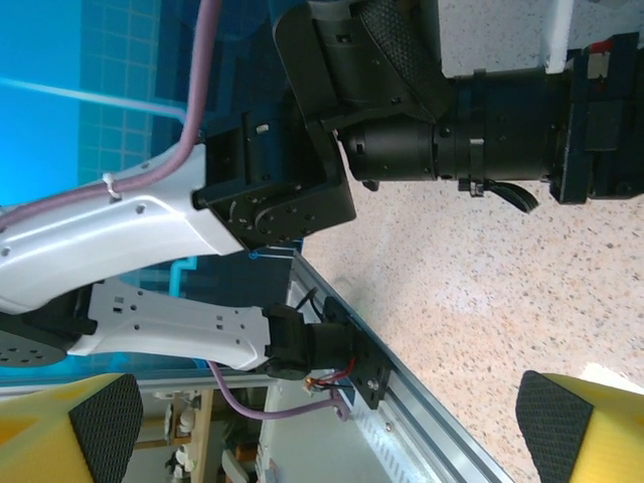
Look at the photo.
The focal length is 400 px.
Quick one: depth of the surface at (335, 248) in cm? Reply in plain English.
64.0 cm, roughly.
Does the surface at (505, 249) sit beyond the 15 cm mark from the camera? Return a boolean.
True
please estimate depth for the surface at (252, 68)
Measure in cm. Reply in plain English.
71.1 cm from the camera.
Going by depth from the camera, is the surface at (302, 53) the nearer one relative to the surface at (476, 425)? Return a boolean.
True
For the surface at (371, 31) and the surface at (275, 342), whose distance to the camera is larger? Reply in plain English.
The surface at (275, 342), by depth.
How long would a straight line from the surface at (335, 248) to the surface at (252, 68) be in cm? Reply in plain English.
approx 36.4 cm
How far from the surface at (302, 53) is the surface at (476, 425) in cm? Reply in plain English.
I'd say 32.3 cm.
